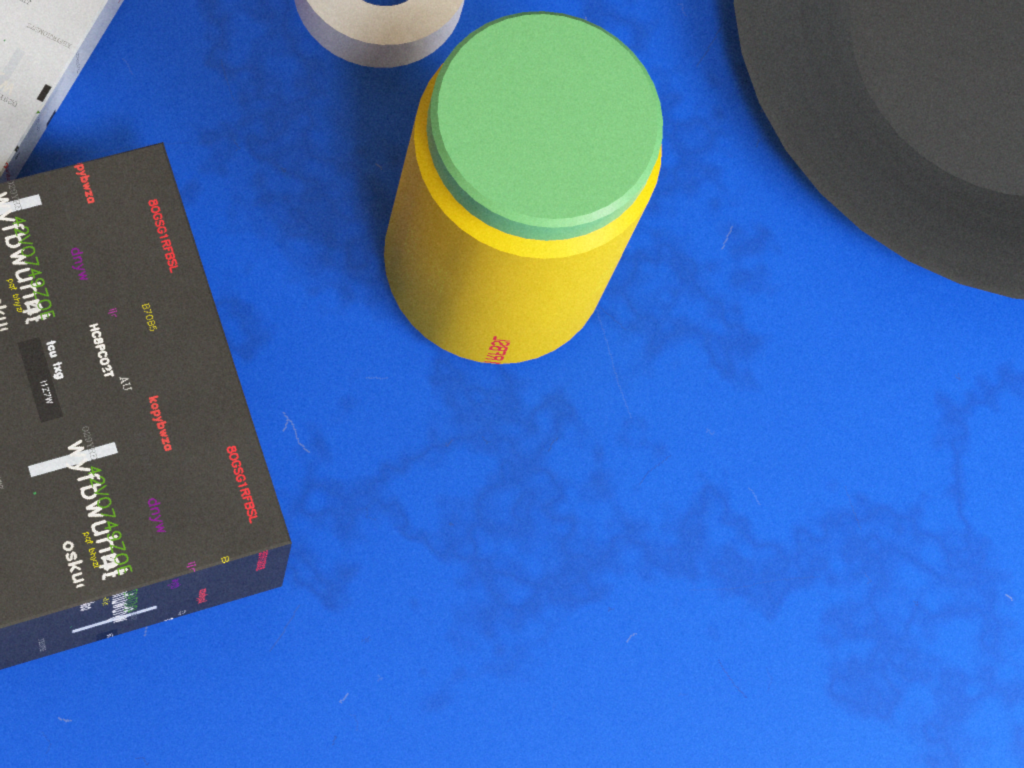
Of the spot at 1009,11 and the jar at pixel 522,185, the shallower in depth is the jar at pixel 522,185.
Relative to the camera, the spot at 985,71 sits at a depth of 95.9 cm.
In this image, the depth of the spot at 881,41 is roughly 95.7 cm.
